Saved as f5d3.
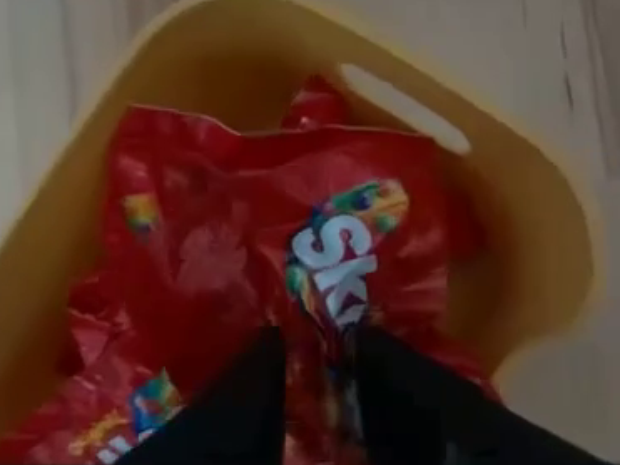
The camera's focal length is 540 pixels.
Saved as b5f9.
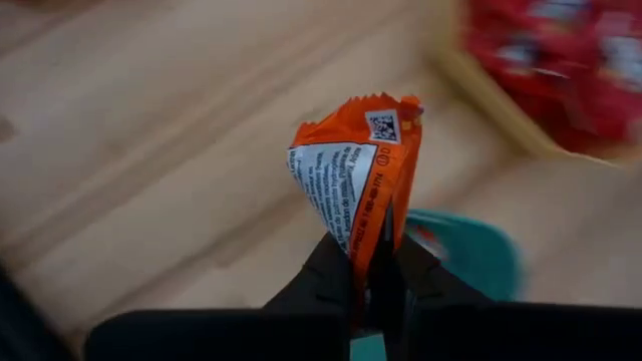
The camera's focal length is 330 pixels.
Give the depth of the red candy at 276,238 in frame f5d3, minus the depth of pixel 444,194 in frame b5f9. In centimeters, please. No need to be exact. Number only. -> -13
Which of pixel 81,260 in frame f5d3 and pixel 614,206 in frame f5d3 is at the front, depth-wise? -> pixel 81,260 in frame f5d3
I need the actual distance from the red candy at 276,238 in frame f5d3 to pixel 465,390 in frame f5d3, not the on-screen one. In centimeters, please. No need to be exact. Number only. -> 4
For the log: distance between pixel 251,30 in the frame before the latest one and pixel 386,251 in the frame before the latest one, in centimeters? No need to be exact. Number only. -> 6
